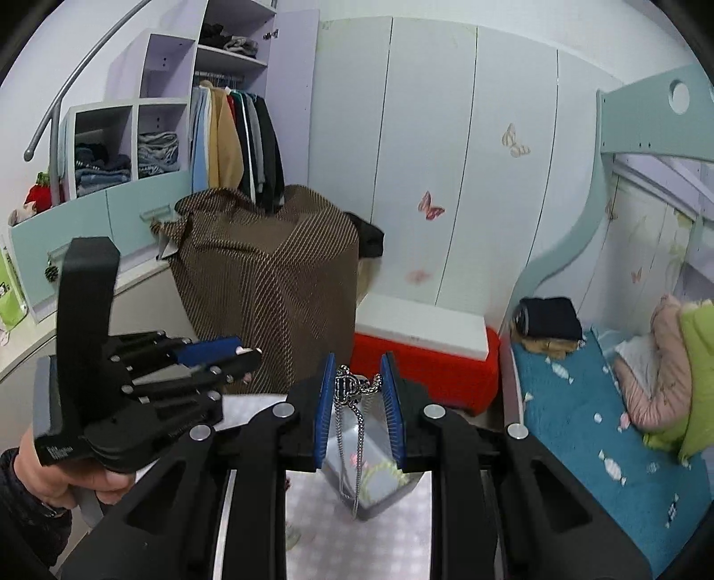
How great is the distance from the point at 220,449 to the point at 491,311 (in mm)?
1438

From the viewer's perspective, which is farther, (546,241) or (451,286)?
(451,286)

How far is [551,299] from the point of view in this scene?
41.98 inches

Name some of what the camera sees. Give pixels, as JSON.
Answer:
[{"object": "silver chain necklace", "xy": [353, 388]}, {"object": "green bead bracelet", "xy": [384, 475]}]

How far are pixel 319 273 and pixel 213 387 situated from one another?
71.5 centimetres

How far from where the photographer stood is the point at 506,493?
47 mm

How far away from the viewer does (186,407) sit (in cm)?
11.5

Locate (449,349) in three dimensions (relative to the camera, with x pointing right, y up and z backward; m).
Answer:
(0.394, -0.250, -1.111)

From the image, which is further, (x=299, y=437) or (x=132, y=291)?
(x=132, y=291)

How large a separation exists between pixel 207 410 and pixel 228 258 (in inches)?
26.51

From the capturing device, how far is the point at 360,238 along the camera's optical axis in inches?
44.12

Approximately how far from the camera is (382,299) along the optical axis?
1.418 m

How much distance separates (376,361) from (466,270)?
60.8 cm

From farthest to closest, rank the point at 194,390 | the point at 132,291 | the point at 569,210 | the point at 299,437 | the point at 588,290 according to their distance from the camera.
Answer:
the point at 588,290, the point at 569,210, the point at 132,291, the point at 194,390, the point at 299,437

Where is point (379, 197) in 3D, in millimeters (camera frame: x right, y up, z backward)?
(107, 440, -1257)

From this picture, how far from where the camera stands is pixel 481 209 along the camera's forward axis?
1.119 m

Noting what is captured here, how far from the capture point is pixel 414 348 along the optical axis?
114.9cm

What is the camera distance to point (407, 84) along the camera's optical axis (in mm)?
971
